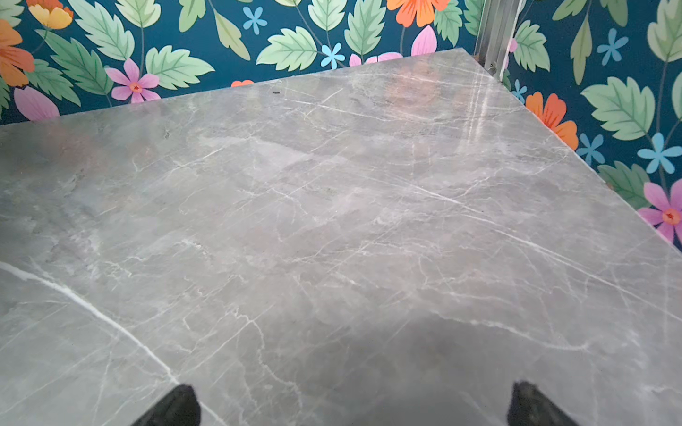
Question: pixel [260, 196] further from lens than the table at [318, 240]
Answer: yes

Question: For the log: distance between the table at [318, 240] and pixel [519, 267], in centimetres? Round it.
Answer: About 14 centimetres apart.

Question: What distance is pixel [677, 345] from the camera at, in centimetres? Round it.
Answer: Roughly 17 centimetres from the viewpoint.

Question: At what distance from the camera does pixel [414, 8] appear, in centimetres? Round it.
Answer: Maybe 39 centimetres.

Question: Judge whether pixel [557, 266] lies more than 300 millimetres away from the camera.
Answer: no

